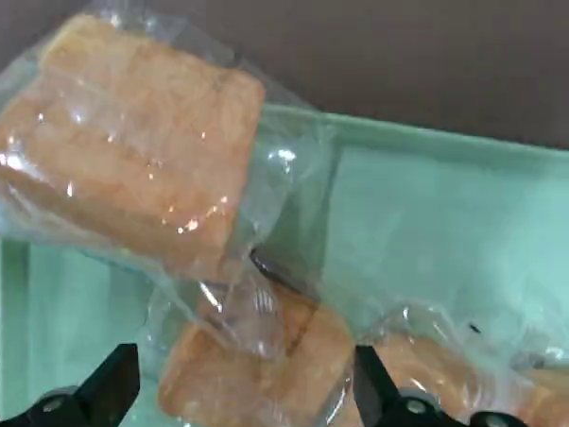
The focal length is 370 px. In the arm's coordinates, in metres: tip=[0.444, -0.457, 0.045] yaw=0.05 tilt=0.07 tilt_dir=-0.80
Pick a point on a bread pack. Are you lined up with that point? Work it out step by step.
Bread pack: at (256, 378)
Going straight down, the gripper lands at: (248, 345)
Error right in the image: about 0.003 m
Error up in the image: about -0.014 m
Image right, in the arm's axes = (cos(yaw), sin(yaw)) = (cos(0.05), sin(0.05)) = (0.999, 0.050)
Image up, in the arm's axes = (-sin(yaw), cos(yaw)) = (-0.050, 0.999)
Move = error right * image right + error up * image up = 0.003 * (0.999, 0.050) + (-0.014) * (-0.050, 0.999) = (0.004, -0.014) m
Goal = tip + move = (0.444, -0.457) + (0.004, -0.014) = (0.448, -0.471) m
Distance to move = sqrt(0.004^2 + (-0.014)^2) = 0.015 m
Lined up (within 0.02 m)? 0.015 < 0.02, so yes
